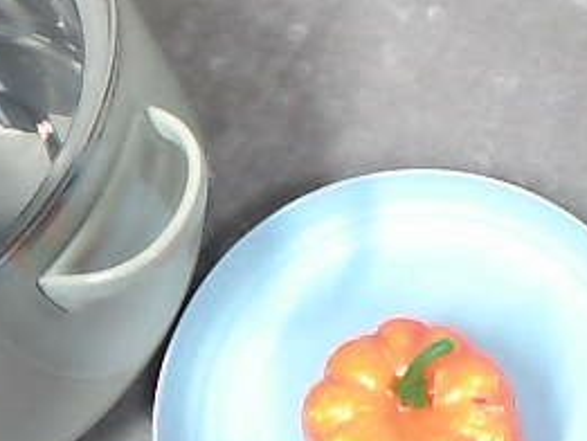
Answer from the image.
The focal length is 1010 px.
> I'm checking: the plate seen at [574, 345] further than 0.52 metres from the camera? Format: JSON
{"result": false}
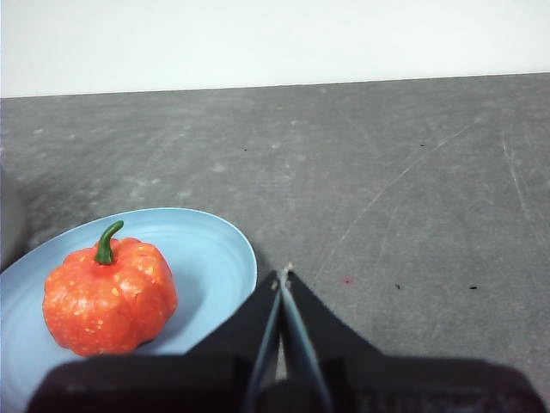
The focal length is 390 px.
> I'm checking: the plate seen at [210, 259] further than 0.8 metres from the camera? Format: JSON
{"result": false}
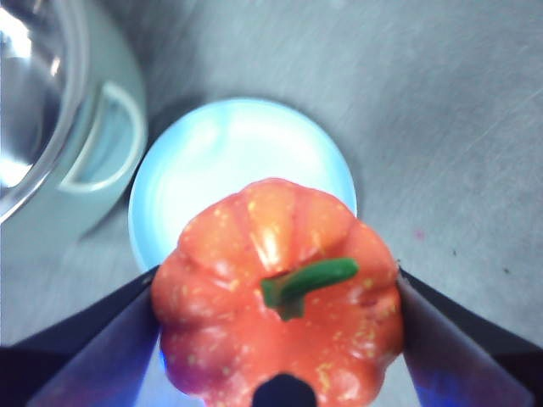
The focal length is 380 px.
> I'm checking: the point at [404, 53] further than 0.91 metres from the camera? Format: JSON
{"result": false}
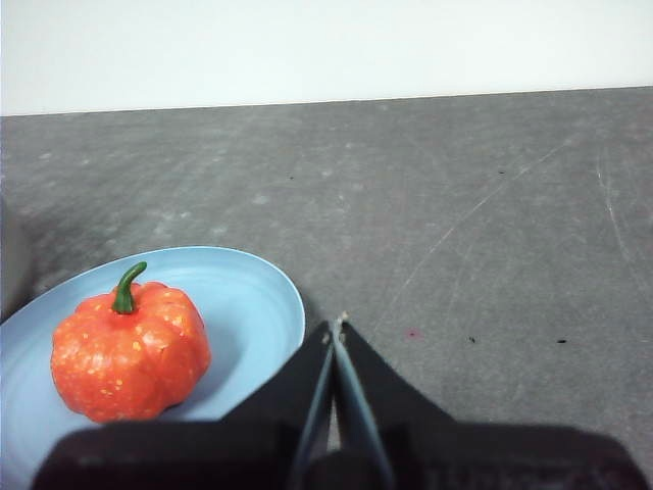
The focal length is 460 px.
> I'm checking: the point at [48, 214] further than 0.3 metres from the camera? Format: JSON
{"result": true}
